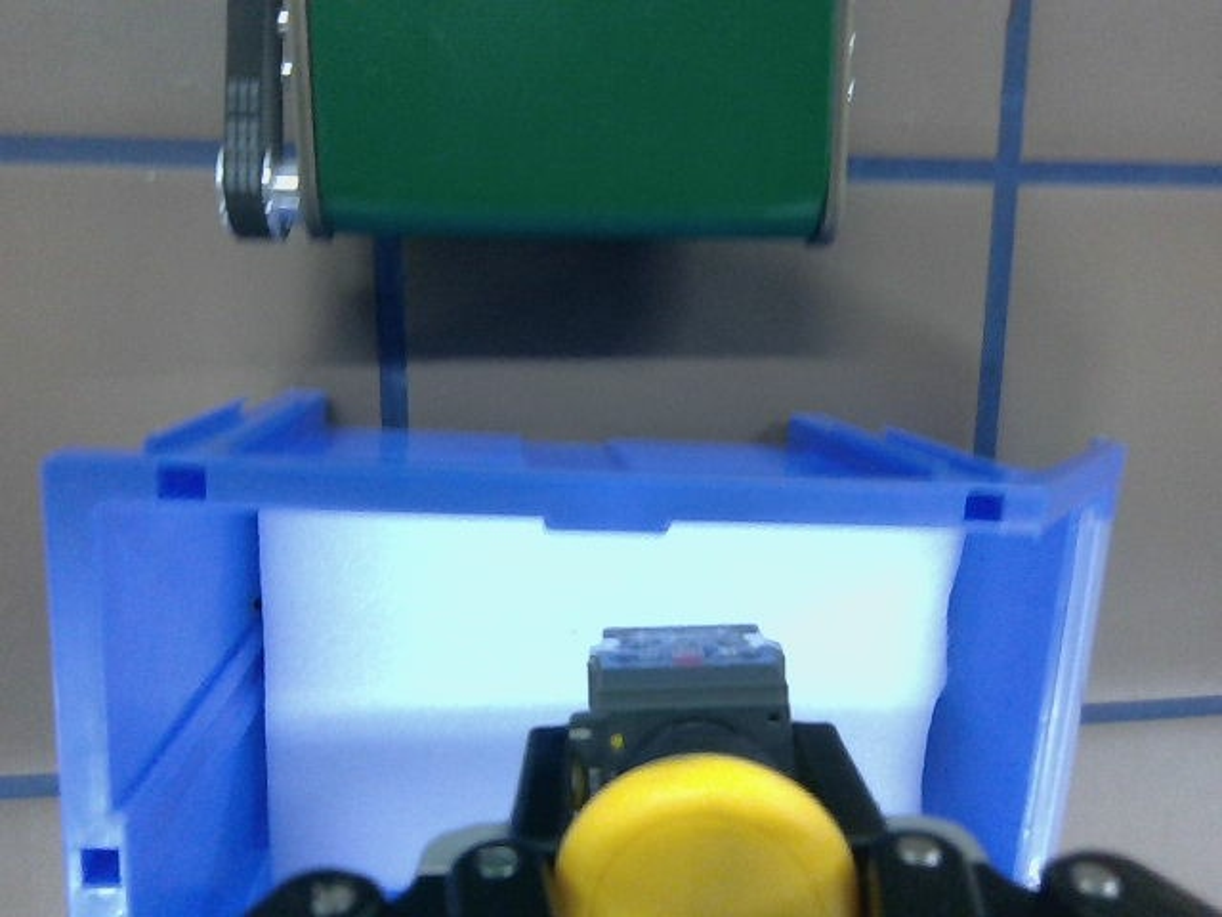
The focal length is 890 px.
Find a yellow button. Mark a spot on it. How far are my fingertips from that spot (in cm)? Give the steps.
Where the fingertips would meet: pixel (680, 778), depth ≈ 16.0 cm
Yellow button: pixel (697, 837), depth ≈ 11.9 cm
Forward = object depth − fingertip depth = 11.9 − 16.0 = -4.1 cm
Right of the fingertips ≈ -0.1 cm
Down from the fingertips ≈ -0.7 cm
Straight-line distance = √(forward² + right² + down²) = √((-4.1)² + (-0.1)² + (-0.7)²) = 4.2 cm
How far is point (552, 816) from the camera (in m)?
0.141
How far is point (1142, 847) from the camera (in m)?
0.413
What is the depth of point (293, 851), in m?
0.328
